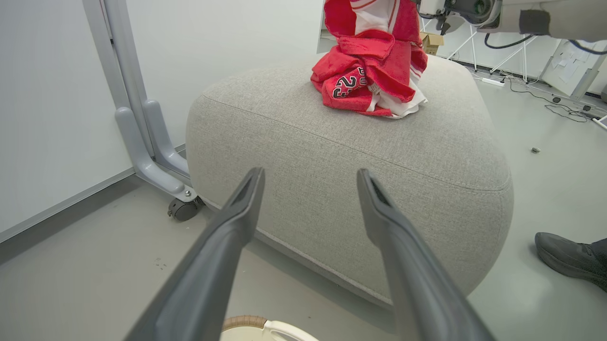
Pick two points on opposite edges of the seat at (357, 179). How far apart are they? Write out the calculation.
Actual size ≈ 52.6 cm
Endpoints: (190, 177), (512, 182)
Size in the image = sqrt((512 - 190)^2 + (182 - 177)^2) = 322 px
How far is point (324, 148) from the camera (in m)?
0.319
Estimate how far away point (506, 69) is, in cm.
268.0
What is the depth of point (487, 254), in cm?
28.3
